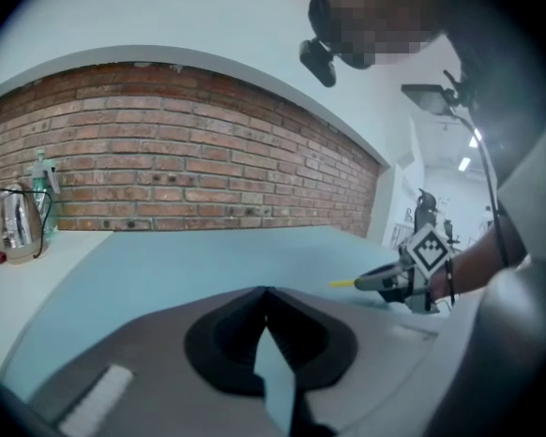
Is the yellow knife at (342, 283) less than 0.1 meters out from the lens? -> no
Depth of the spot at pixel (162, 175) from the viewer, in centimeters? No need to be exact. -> 42 centimeters
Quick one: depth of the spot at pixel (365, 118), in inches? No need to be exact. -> 30 inches
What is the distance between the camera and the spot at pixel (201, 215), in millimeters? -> 536 millimeters
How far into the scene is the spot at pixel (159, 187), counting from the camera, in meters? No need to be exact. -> 0.42 meters
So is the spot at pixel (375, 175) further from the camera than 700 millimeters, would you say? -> yes
